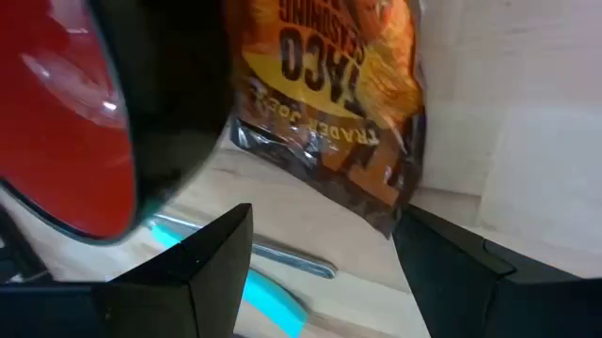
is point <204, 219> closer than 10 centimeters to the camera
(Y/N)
N
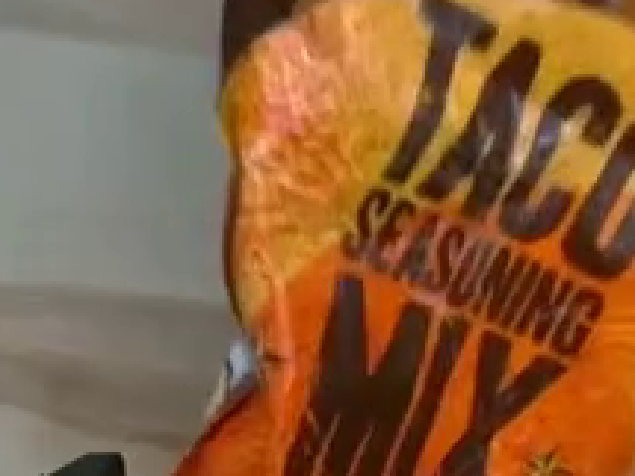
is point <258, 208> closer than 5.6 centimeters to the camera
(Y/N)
N
